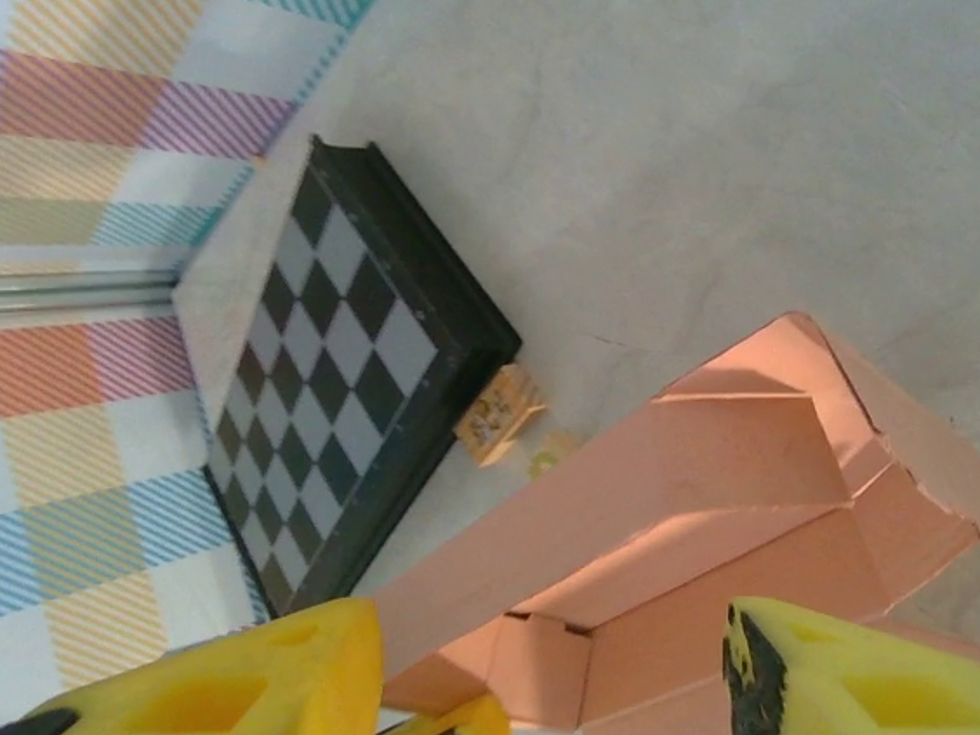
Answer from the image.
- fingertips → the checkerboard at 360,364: 34 cm
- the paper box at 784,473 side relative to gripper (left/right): right
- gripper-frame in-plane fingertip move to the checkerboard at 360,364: 11 cm left, 10 cm down
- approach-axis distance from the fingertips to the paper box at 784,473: 7 cm
